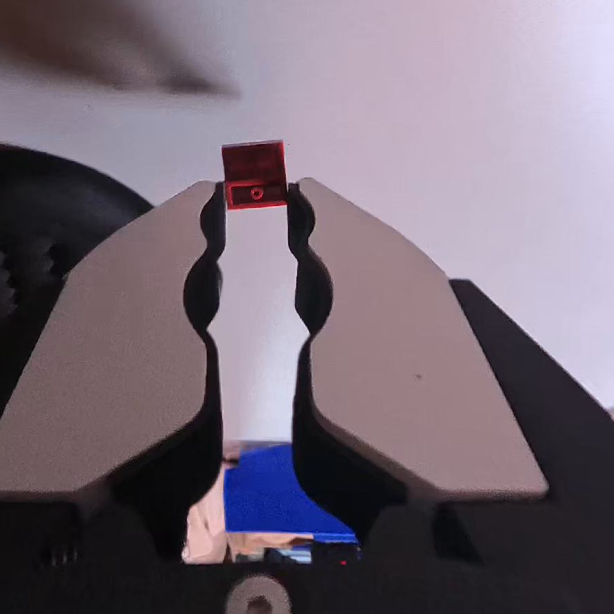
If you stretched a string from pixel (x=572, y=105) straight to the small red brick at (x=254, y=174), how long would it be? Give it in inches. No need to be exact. Around 3 inches, point to point.
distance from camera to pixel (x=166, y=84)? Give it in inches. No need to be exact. Somewhere near 5 inches.
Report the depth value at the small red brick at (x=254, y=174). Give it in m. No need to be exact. Looks like 0.13 meters.
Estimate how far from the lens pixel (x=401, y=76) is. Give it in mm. 134 millimeters or so.
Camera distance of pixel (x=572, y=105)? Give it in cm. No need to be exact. It's 15 centimeters away.
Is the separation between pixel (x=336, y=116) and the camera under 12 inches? yes
